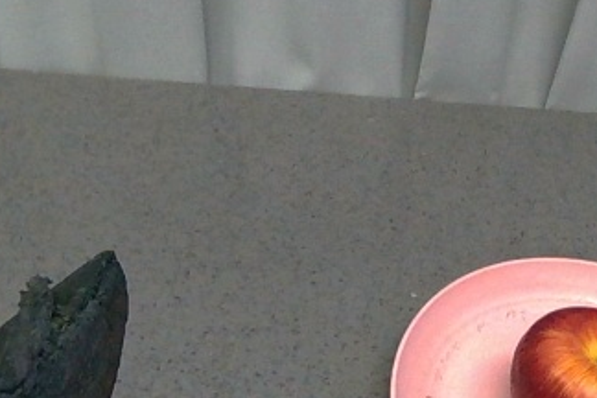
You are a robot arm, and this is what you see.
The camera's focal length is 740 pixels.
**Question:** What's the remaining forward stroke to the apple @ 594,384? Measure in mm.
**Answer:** 165

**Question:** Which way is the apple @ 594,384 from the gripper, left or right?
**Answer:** right

